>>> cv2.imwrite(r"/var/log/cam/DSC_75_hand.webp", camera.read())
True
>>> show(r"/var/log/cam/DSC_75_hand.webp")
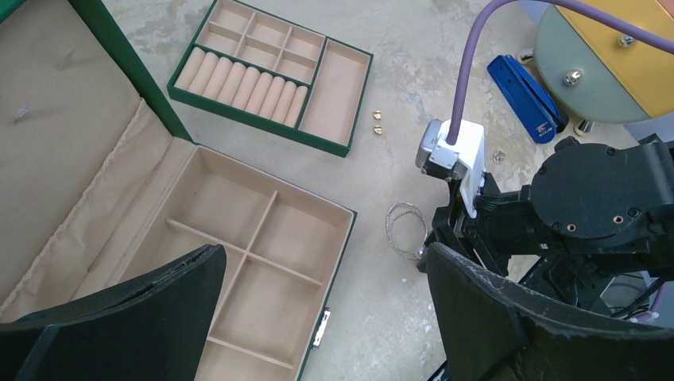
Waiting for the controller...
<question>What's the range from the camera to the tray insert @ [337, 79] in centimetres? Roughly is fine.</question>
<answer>about 46 centimeters</answer>
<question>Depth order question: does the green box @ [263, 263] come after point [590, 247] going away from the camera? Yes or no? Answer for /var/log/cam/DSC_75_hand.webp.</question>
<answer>yes</answer>
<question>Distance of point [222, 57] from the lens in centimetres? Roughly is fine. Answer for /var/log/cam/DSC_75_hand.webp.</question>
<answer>about 40 centimeters</answer>
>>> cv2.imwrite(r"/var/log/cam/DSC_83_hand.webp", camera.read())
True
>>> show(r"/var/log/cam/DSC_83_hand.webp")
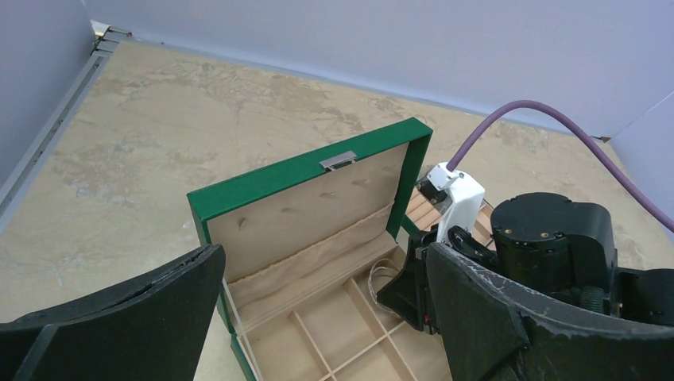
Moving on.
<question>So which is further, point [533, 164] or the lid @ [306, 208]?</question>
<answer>point [533, 164]</answer>
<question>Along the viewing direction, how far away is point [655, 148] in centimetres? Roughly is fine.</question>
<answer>about 77 centimeters</answer>
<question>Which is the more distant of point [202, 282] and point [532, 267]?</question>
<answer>point [532, 267]</answer>
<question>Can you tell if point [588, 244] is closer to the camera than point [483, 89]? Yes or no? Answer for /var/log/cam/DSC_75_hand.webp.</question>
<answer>yes</answer>
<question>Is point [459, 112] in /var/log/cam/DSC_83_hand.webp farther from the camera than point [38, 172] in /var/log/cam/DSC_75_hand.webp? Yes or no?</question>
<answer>yes</answer>
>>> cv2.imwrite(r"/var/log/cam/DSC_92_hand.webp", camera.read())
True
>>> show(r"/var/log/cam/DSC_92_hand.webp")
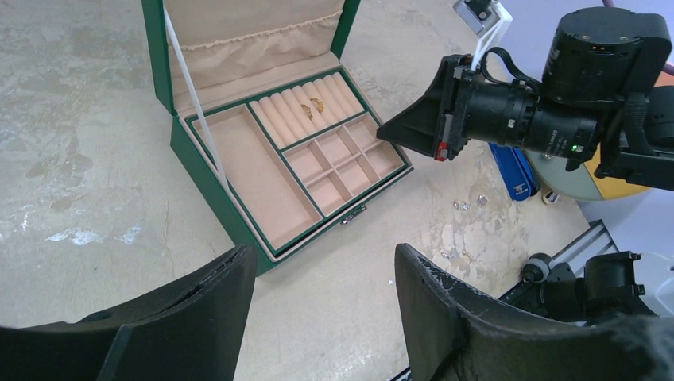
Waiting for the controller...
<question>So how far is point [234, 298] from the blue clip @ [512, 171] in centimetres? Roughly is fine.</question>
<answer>about 61 centimeters</answer>
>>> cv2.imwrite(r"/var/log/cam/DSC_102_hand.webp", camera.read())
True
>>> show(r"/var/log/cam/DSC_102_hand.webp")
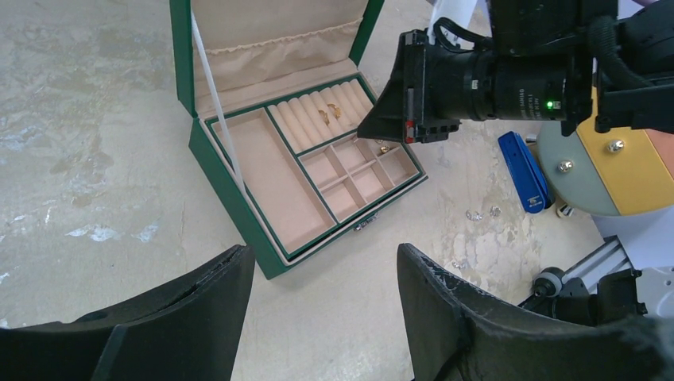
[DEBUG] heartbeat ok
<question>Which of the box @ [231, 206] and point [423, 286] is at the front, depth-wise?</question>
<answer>point [423, 286]</answer>
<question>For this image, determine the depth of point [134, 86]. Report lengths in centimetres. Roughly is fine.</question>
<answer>about 37 centimeters</answer>
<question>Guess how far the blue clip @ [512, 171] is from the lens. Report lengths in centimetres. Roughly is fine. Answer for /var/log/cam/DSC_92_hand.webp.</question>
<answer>about 61 centimeters</answer>
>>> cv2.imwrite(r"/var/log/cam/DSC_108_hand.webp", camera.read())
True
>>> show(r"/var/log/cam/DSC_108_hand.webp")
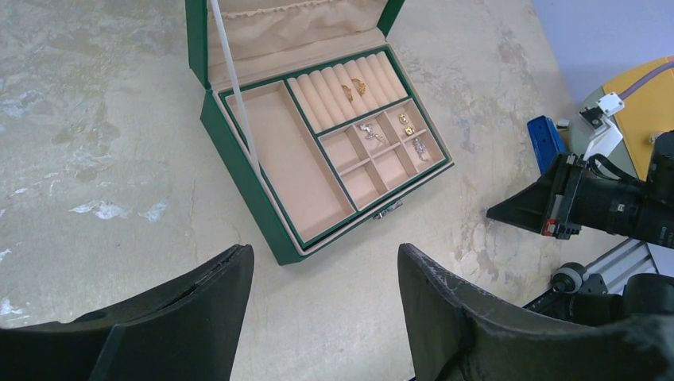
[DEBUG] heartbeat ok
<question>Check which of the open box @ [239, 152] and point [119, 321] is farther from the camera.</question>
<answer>the open box @ [239, 152]</answer>
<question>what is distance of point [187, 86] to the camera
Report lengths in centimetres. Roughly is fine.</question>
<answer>about 35 centimeters</answer>
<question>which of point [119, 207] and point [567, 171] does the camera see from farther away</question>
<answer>point [567, 171]</answer>
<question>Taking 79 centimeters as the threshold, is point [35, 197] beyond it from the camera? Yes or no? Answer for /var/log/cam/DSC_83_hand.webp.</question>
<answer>no</answer>
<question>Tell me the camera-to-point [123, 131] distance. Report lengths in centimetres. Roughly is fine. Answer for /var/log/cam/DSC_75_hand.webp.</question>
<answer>about 26 centimeters</answer>
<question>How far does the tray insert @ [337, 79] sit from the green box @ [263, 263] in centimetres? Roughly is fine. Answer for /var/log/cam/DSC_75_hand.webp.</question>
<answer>about 27 centimeters</answer>
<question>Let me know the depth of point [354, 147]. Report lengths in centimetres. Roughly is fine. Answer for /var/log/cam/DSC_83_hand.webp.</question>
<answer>about 29 centimeters</answer>
